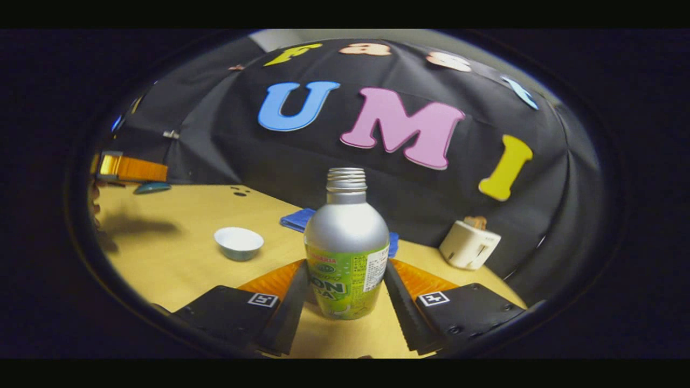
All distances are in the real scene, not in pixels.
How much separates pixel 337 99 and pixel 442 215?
0.59 meters

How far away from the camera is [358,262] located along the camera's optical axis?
10.5 centimetres

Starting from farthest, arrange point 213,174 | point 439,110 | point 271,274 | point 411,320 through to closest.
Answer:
point 213,174 > point 439,110 > point 271,274 > point 411,320

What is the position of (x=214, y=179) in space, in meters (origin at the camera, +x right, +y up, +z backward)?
(-0.610, 0.145, -0.553)

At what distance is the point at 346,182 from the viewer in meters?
0.11

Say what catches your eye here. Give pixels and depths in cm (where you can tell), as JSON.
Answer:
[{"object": "bottle", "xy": [346, 253], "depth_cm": 10.3}, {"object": "open cup", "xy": [238, 242]}]

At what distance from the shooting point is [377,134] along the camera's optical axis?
46.8 centimetres

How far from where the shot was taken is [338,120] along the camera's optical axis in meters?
0.48

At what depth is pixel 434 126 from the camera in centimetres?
40.3

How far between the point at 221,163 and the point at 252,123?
0.24 m

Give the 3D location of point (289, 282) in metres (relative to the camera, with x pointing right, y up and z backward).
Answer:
(-0.040, -0.061, -0.099)

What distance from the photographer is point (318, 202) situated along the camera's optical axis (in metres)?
0.61

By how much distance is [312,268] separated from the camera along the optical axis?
119mm

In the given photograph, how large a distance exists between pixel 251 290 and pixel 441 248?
0.64m

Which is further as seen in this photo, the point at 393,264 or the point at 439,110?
the point at 439,110

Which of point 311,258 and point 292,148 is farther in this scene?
point 292,148

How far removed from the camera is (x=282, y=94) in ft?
1.51

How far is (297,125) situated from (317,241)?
569 millimetres
